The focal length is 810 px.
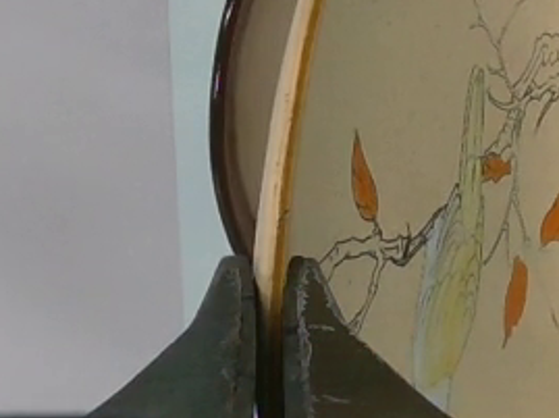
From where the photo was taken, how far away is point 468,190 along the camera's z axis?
0.223 meters

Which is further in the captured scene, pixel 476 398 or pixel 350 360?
pixel 476 398

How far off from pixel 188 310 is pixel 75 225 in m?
0.114

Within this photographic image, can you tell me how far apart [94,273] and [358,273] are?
0.392 metres

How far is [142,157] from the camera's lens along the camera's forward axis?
561 millimetres

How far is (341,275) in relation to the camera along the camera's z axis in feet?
0.564

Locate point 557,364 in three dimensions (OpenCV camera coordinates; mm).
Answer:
(91, 50, 265)

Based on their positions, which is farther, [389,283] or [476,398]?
[476,398]

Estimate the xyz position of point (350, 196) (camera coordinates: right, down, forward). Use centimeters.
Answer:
(1.5, -0.3, 17.4)

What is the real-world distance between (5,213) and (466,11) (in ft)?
1.171

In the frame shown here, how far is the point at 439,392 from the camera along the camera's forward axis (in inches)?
8.37

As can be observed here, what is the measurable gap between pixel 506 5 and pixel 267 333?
15.4 centimetres

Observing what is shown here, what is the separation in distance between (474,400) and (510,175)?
6.7cm

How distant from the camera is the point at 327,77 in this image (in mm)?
163

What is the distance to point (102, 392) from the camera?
557 mm

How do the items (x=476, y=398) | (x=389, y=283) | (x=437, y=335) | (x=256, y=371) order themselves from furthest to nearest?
(x=476, y=398)
(x=437, y=335)
(x=389, y=283)
(x=256, y=371)

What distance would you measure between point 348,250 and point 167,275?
426 millimetres

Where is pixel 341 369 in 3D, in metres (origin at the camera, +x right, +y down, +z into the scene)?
(0.007, 0.018, 0.093)

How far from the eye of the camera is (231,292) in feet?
0.408

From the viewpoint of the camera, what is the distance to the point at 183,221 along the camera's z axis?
1.911ft

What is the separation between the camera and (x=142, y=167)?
1.843 feet

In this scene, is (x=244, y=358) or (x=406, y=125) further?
(x=406, y=125)

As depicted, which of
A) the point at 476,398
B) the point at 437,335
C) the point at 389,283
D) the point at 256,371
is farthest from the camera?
the point at 476,398
